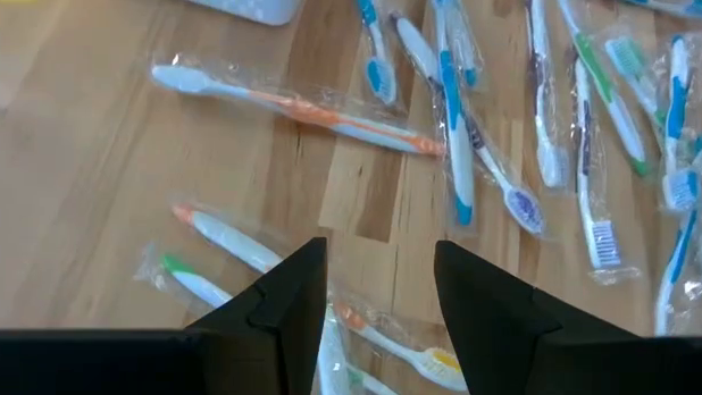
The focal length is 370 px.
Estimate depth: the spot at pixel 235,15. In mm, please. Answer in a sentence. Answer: The camera is separated from the spot at pixel 235,15 by 241 mm.
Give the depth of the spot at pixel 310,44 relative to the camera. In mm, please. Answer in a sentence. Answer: The estimated depth of the spot at pixel 310,44 from the camera is 248 mm.
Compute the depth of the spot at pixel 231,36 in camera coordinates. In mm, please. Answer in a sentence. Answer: Measured from the camera, the spot at pixel 231,36 is 236 mm away.
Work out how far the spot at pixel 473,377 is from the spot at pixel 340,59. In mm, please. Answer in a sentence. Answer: The distance from the spot at pixel 473,377 to the spot at pixel 340,59 is 218 mm.
